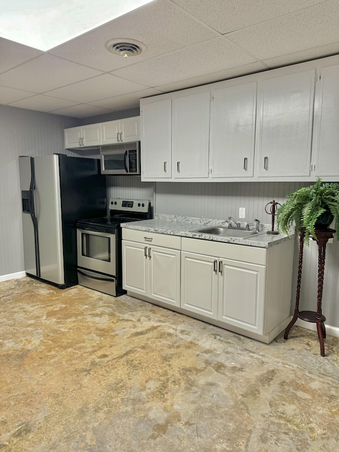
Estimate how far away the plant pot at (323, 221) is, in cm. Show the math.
Opposite edges: (329, 211), (318, 230)
Physical size ≈ 16.5 cm
Size in the image = √((329 − 318)² + (230 − 211)²) = 22 px
Focal length ≈ 320 px
Distance from the camera = focal length × physical size ÷ size in the image = 320 × 16.5 ÷ 22 = 240.0 cm
